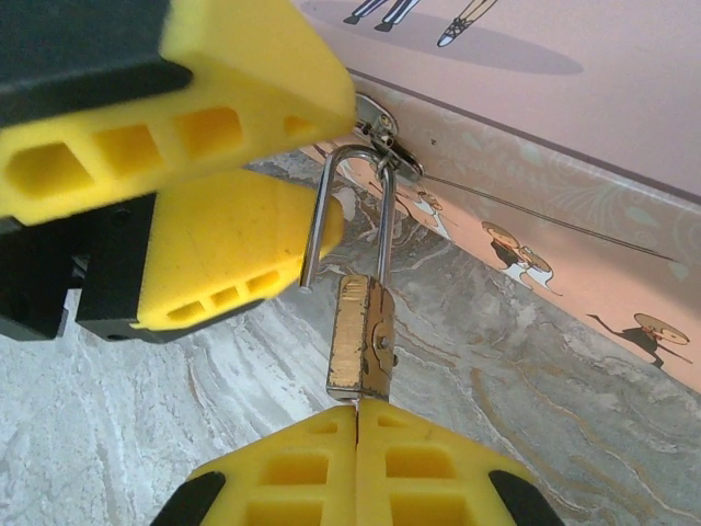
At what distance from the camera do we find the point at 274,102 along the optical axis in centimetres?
6.8

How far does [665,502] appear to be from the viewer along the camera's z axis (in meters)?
0.116

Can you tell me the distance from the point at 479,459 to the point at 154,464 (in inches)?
6.82

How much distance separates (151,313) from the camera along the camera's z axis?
11.3 centimetres

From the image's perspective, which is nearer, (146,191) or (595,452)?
(146,191)

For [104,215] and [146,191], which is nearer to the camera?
[146,191]

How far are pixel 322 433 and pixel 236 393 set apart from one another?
0.406 feet

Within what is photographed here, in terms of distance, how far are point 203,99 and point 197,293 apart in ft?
0.217

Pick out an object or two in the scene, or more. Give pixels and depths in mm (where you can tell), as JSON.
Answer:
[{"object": "key", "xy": [358, 402], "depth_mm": 89}, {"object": "small brass padlock", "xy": [358, 340], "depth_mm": 91}, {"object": "pink box", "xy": [549, 164]}, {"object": "hasp", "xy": [378, 126], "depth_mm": 124}]

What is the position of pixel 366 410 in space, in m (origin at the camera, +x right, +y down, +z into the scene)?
(0.003, 0.029, 0.085)

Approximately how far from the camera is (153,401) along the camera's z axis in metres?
0.206

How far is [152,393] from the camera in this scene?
209 mm

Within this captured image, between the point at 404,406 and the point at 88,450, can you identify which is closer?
the point at 404,406

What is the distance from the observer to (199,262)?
0.390 ft

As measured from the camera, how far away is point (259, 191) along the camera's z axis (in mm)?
130

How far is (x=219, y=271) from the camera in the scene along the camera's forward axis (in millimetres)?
118

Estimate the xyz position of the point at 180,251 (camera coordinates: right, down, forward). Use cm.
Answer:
(-4.8, -0.3, 12.0)

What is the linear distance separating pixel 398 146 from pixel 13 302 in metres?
0.105
